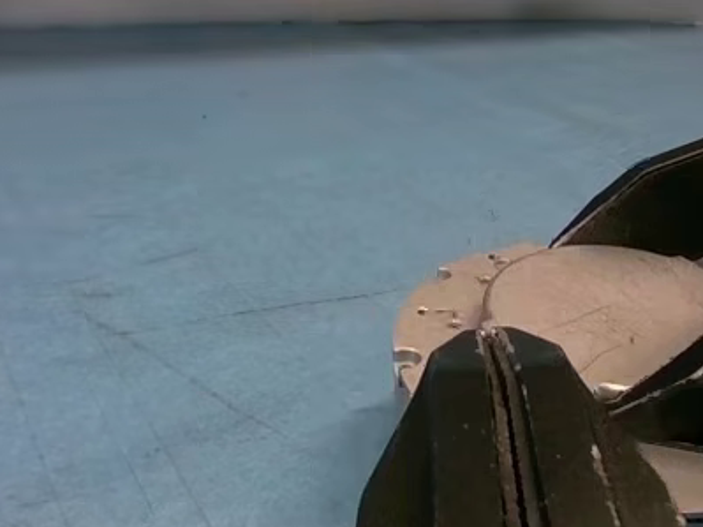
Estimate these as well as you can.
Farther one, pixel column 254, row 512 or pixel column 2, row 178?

pixel column 2, row 178

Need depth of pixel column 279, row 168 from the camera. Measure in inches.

13.3 inches

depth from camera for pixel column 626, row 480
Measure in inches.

2.6 inches

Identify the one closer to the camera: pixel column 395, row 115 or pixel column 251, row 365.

pixel column 251, row 365

